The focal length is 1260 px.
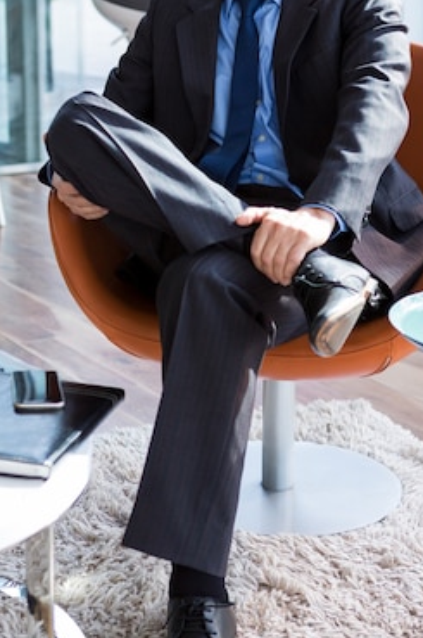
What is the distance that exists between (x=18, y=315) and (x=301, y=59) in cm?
165

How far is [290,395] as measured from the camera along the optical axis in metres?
2.33

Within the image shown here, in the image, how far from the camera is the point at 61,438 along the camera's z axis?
1.49 metres

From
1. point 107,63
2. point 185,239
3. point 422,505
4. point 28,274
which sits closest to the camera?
point 185,239

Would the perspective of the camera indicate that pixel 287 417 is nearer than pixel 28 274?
Yes

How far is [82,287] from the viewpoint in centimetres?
219

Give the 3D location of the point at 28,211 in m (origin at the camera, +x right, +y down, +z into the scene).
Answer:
(-0.74, -0.43, 5.04)

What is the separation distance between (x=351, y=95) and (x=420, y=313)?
1.62 ft

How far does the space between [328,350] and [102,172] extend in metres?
0.48

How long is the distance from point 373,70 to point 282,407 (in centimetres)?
64

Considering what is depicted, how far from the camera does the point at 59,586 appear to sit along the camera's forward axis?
2044 millimetres

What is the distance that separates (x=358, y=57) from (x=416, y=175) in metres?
0.28

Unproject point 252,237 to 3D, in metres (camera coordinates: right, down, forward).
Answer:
(0.06, -0.12, 1.94)

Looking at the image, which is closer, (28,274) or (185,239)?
(185,239)

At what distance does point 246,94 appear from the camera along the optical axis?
225 centimetres

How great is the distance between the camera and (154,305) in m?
2.21

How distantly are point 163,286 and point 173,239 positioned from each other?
16 cm

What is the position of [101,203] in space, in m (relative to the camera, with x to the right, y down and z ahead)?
(-0.18, -0.19, 2.05)

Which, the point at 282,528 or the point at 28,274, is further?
the point at 28,274

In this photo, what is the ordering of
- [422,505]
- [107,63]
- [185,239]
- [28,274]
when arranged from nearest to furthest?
[185,239], [422,505], [28,274], [107,63]

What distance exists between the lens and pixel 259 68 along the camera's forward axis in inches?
88.4

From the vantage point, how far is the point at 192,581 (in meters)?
1.82

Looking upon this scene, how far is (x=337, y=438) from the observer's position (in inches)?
106
